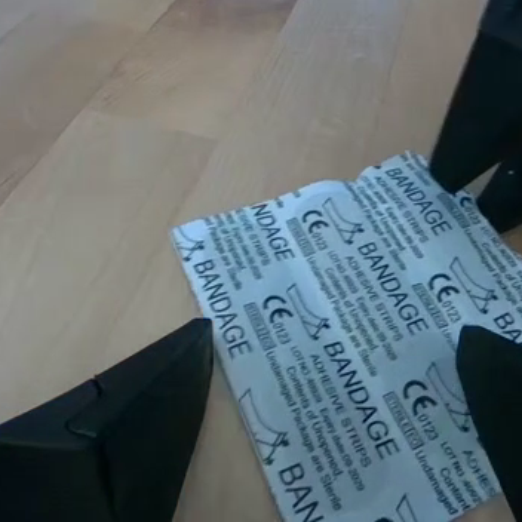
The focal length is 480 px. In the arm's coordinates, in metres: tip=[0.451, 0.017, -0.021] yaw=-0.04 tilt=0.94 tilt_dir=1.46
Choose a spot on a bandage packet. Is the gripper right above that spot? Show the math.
Bandage packet: pixel (381, 329)
Going straight down, the gripper lands at: (334, 343)
Gap right in the image ≈ 0.007 m
Gap up in the image ≈ -0.004 m
Image right, in the arm's axes = (cos(yaw), sin(yaw)) = (cos(-0.04), sin(-0.04)) = (0.999, -0.040)
Image up, in the arm's axes = (-sin(yaw), cos(yaw)) = (0.040, 0.999)
Move = gap right · image right + gap up · image up = 0.007 · (0.999, -0.040) + (-0.004) · (0.040, 0.999) = (0.007, -0.004) m
Goal = tip + move = (0.451, 0.017) + (0.007, -0.004) = (0.458, 0.013) m
Length of the move = √(0.007² + (-0.004)²) = 0.008 m
Lined up (within 0.02 m)? 0.008 < 0.02, so yes
